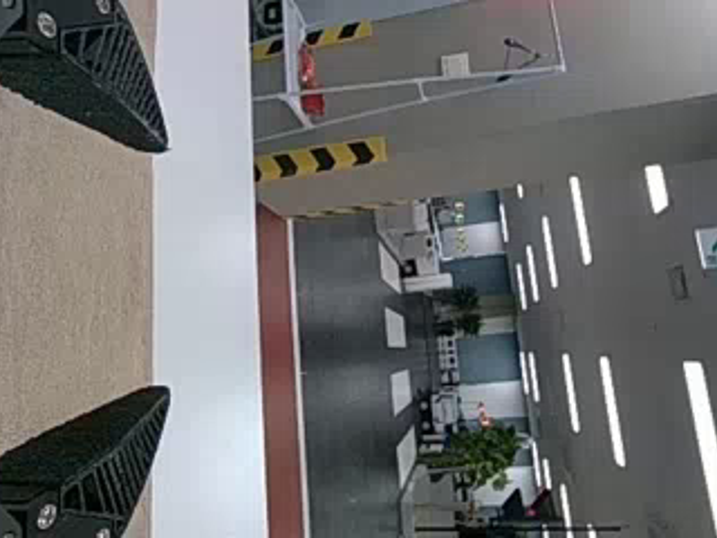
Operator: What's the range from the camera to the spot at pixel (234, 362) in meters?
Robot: Somewhere near 0.6 metres.
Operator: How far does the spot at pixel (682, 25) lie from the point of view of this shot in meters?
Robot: Looks like 2.0 metres.
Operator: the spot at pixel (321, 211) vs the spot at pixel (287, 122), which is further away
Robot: The spot at pixel (321, 211) is further away.
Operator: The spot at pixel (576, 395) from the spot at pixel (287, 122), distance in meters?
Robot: It's about 7.3 metres.
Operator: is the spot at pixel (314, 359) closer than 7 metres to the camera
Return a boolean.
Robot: True
